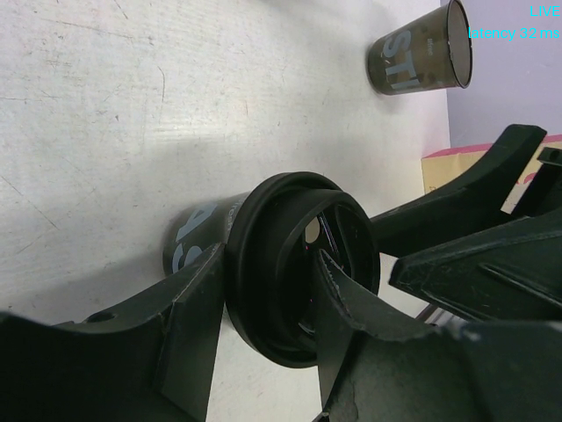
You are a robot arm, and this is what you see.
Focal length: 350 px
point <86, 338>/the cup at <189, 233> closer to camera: Point <86, 338>
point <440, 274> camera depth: 14.8 cm
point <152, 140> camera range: 20.4 cm
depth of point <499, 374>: 3.0 cm
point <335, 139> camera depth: 34.6 cm
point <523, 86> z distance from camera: 59.2 cm
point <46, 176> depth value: 16.4 cm
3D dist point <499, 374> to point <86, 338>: 4.5 cm
